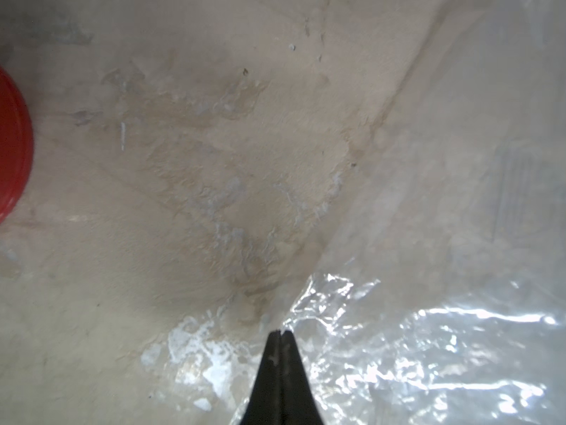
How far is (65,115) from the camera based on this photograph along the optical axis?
11.0 centimetres

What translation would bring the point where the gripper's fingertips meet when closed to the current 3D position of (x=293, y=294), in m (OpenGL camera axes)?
(0.005, 0.011, -0.020)

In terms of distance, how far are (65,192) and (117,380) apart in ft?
0.288

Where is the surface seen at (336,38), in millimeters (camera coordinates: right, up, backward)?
(26, 80, -114)

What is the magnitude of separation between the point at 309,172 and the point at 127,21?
4.29 inches

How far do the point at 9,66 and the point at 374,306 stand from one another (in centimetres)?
20.4

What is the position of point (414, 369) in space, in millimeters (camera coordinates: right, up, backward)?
(66, -73, -120)

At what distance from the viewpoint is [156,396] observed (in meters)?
0.116

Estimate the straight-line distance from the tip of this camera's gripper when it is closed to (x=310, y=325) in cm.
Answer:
2.6

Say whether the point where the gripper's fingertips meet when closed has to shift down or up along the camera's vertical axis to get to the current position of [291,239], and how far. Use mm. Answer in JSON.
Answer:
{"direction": "up", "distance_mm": 36}

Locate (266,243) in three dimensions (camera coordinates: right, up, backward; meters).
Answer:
(-0.008, -0.014, -0.115)

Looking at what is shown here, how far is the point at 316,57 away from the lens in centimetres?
11.4

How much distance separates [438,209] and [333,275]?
0.060 meters

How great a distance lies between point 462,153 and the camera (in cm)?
11.7

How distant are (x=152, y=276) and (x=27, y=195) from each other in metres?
0.068

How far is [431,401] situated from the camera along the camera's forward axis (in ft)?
0.397

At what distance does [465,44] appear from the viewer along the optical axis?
4.56 inches

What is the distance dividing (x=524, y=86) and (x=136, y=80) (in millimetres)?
190

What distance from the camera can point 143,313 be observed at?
0.114 m

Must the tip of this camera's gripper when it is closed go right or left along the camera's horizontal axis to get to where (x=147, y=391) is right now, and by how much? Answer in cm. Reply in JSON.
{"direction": "left", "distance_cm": 6.5}

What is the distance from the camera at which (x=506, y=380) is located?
122 mm

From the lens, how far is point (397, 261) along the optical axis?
118mm
